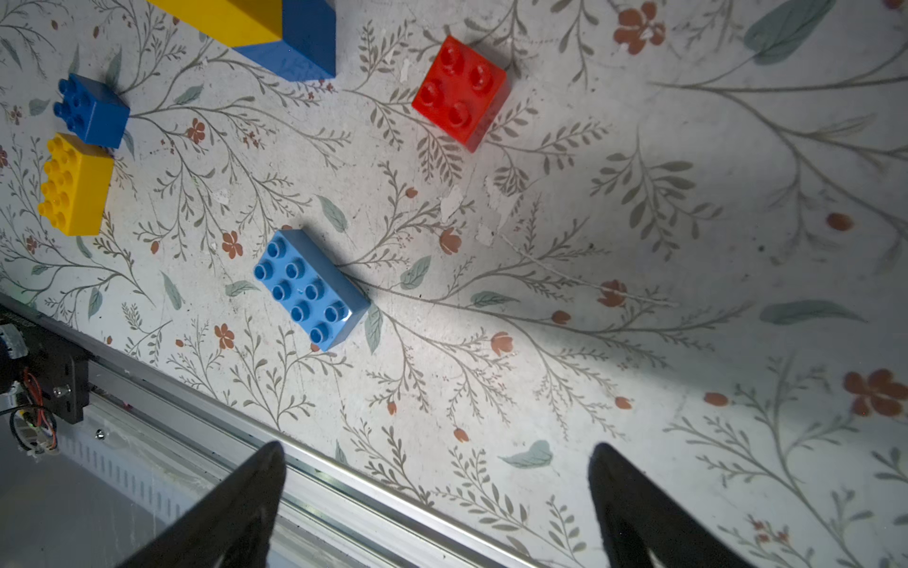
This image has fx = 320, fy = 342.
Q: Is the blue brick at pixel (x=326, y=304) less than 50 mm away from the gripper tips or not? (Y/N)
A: N.
